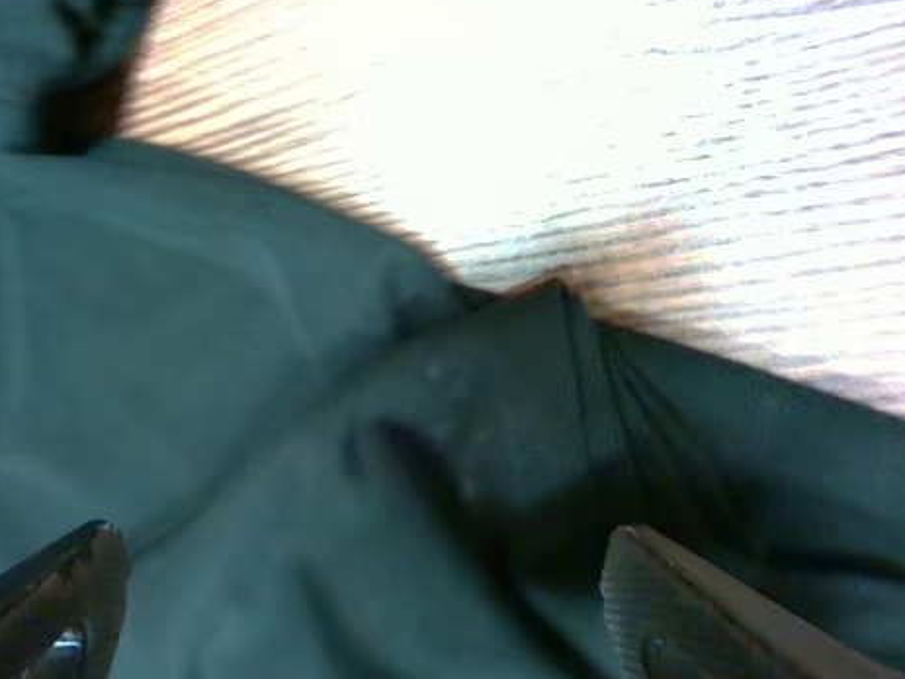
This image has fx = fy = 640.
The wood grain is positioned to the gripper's right.
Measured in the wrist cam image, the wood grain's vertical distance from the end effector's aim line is 4.8 cm up.
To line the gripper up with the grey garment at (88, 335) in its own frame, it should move 10.0 cm to the left and 2.7 cm down.
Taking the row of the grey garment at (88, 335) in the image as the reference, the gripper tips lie below it.
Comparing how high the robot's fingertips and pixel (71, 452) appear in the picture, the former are lower.
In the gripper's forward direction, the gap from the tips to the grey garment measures 13.3 cm.
